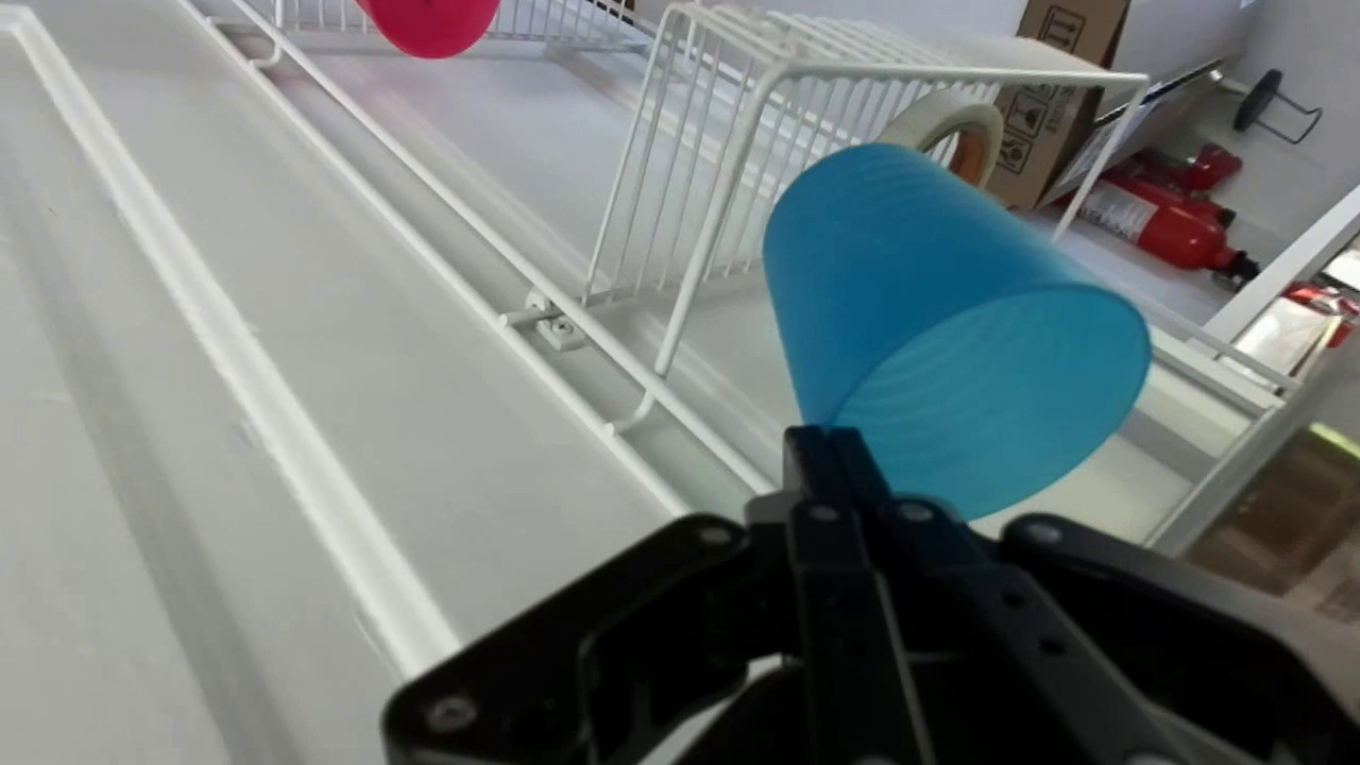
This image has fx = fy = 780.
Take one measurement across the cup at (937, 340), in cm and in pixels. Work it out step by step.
True span: about 9.6 cm
Edges: (771, 215), (1090, 454)
Span in the image = sqrt((1090 - 771)^2 + (454 - 215)^2) = 399 px
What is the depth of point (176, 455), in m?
0.216
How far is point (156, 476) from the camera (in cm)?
20.9
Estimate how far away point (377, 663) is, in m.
0.183
